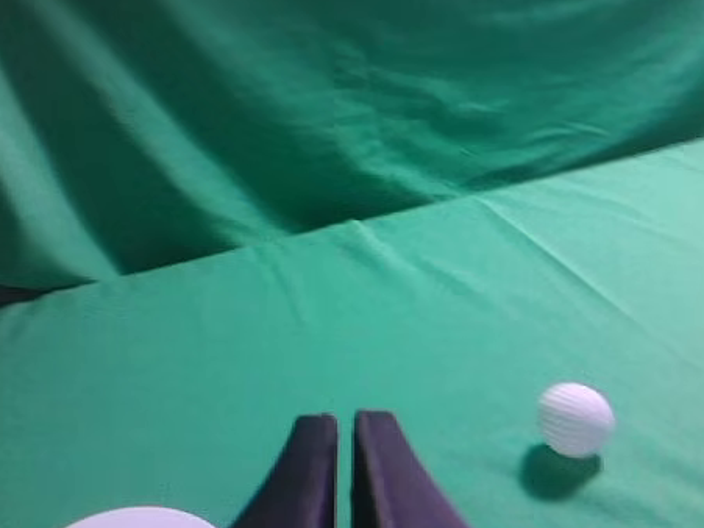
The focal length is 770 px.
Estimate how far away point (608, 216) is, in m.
0.716
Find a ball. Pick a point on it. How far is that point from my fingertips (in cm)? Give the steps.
Where the fingertips would meet: at (348, 471), depth ≈ 12.0 cm
Ball: at (575, 413), depth ≈ 41.4 cm
Forward = object depth − fingertip depth = 41.4 − 12.0 = 29.4 cm
Right of the fingertips ≈ 12.7 cm
Down from the fingertips ≈ 4.6 cm
Straight-line distance = √(forward² + right² + down²) = √(29.4² + 12.7² + 4.6²) = 32.4 cm
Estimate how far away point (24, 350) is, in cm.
64.1
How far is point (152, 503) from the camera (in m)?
0.449
